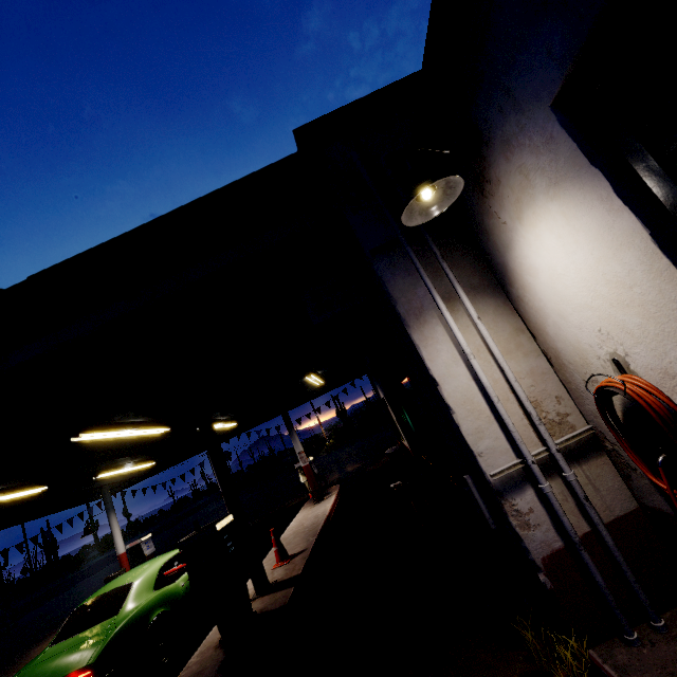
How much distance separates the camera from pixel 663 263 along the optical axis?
1538mm

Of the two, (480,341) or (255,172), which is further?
(255,172)

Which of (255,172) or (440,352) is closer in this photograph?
(440,352)

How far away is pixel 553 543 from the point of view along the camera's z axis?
8.20 ft

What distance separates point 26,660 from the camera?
33.4ft

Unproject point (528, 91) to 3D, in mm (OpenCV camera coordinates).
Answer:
(1011, -1315, 1803)

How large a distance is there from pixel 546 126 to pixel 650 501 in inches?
101

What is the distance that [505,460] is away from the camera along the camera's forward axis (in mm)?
2650

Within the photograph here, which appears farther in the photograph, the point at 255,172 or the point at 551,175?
the point at 255,172

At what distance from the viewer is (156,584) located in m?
6.03

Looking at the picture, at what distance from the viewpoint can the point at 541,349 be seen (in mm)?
2795

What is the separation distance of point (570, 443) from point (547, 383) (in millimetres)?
474

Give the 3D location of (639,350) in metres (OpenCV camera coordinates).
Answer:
(1.67, 0.07, 1.88)

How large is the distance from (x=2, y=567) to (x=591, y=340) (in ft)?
220

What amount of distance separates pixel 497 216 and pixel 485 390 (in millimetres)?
1367

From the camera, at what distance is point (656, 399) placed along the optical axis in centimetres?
181

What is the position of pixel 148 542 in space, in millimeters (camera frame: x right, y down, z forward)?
(-7503, 8046, 13375)

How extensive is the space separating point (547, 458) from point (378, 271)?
2045 millimetres

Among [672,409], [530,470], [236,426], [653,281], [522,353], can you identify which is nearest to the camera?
[653,281]

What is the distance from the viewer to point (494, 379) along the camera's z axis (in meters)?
2.79

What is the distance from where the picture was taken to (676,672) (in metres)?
1.97

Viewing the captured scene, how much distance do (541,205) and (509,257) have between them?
59 centimetres

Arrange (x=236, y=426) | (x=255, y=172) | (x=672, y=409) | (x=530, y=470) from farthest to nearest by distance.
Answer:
(x=236, y=426) → (x=255, y=172) → (x=530, y=470) → (x=672, y=409)
